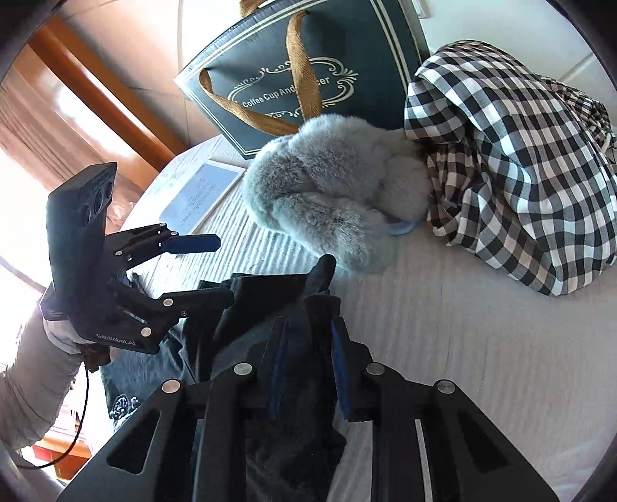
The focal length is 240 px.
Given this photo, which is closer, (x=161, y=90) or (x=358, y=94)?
(x=358, y=94)

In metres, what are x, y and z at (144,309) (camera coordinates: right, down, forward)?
(-0.122, 0.037, 0.145)

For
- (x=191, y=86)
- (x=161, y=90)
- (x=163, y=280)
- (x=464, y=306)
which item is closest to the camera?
(x=464, y=306)

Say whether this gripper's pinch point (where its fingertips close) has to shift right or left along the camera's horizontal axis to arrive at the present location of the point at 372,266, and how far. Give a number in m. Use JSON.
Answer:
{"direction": "right", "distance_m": 0.044}

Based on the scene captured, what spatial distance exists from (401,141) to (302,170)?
7.9 cm

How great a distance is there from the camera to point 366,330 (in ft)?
0.485

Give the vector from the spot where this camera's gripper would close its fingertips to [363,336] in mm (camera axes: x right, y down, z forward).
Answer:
(36, 14, 18)

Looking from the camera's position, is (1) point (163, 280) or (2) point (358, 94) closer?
(2) point (358, 94)

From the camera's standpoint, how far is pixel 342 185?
5.81 inches

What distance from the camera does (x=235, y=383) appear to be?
0.229 feet

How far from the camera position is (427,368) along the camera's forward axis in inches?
4.65

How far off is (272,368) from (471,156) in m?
0.175

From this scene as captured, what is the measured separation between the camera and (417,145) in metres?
0.151

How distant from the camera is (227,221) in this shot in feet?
0.919

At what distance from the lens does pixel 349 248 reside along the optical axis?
0.495ft

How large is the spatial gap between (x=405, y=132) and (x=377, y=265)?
106 millimetres

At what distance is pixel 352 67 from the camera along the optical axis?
0.460 ft

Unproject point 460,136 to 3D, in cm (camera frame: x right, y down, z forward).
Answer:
(10.8, -8.6, 12.3)

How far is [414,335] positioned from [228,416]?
0.387 ft

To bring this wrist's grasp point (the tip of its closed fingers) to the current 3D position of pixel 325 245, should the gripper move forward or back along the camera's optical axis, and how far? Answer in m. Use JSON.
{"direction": "forward", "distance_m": 0.036}

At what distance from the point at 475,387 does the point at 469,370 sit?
0.041ft

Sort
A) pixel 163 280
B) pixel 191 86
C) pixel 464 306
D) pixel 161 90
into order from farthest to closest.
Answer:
pixel 161 90, pixel 163 280, pixel 191 86, pixel 464 306

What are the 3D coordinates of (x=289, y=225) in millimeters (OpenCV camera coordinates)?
(-12, -25, 168)

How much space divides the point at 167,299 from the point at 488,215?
0.223 meters

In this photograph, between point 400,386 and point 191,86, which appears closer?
point 400,386

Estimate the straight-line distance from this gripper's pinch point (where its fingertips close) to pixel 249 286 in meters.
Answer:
0.074

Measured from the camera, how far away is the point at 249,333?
0.173m
